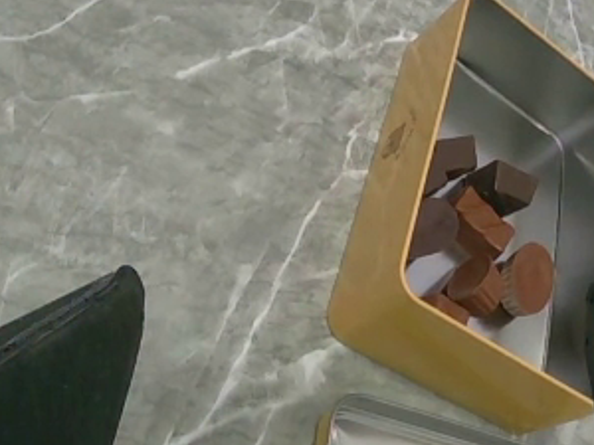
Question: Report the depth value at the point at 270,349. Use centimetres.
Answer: I'd estimate 29.6 cm.

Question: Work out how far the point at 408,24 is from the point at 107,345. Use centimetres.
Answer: Best guess: 32.4 cm.

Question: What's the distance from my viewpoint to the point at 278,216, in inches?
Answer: Looks like 12.7 in.

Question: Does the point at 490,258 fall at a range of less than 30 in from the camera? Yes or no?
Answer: Yes

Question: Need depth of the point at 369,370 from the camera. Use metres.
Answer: Somewhere near 0.314 m.

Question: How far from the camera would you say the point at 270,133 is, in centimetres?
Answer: Its depth is about 33.9 cm.

